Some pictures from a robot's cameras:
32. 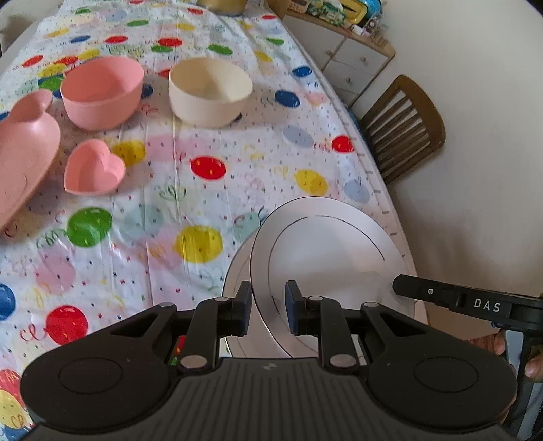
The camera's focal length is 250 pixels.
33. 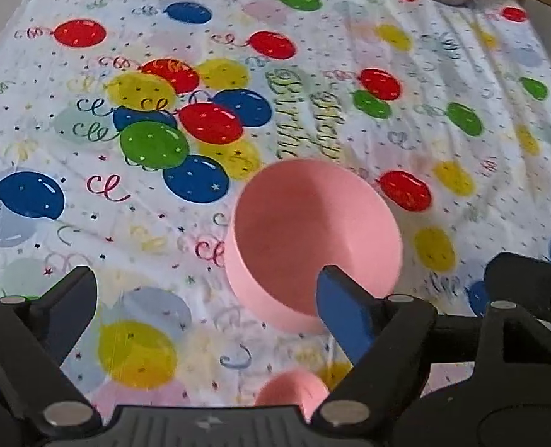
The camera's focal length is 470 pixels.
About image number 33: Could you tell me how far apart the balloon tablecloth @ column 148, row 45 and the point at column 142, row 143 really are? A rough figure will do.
0.12 m
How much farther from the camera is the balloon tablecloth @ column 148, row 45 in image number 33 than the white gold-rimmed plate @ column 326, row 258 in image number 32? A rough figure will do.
0.20 m
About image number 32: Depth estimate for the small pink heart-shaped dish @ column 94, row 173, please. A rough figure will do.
0.23 m
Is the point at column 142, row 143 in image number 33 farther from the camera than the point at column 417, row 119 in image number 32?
No
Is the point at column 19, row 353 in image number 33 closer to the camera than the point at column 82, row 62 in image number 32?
Yes
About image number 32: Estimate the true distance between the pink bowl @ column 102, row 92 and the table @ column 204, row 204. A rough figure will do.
0.23 m
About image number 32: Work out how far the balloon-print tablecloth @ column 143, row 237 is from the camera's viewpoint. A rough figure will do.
0.23 m
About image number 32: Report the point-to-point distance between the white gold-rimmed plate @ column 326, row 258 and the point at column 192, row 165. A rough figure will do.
0.19 m
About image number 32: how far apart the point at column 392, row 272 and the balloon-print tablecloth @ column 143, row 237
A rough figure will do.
0.24 m
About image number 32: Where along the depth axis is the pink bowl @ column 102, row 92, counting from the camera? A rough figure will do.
0.27 m
